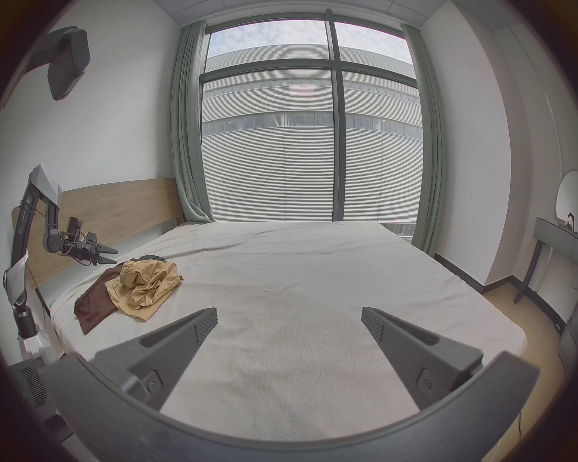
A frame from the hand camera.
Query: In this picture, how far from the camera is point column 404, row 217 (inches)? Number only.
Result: 56.1
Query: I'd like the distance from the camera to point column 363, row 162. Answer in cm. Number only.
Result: 130.9
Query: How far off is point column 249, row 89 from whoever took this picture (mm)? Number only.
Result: 1185
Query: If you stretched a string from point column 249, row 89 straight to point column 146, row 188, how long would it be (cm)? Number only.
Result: 132.9
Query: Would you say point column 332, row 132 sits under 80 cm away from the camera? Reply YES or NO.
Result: NO
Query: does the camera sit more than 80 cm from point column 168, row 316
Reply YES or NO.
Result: NO
